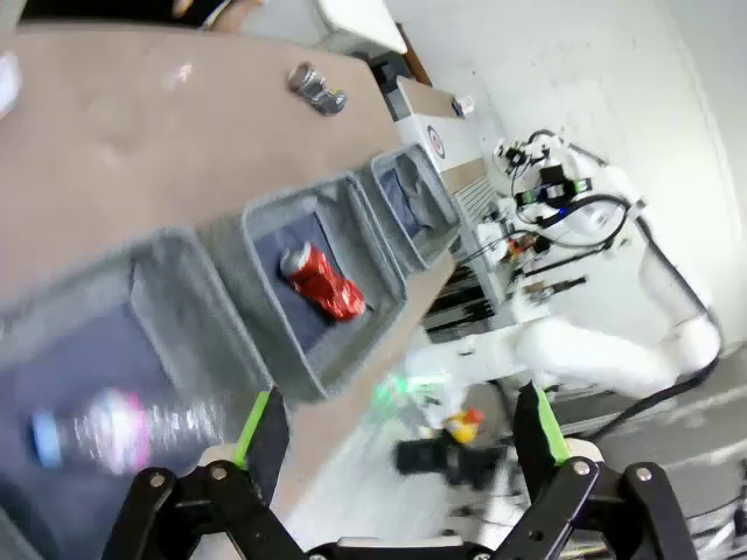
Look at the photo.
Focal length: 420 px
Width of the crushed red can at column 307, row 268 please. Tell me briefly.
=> About 49 millimeters.
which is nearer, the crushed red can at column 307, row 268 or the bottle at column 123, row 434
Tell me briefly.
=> the bottle
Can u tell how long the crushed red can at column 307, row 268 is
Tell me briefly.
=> 130 millimeters end to end.
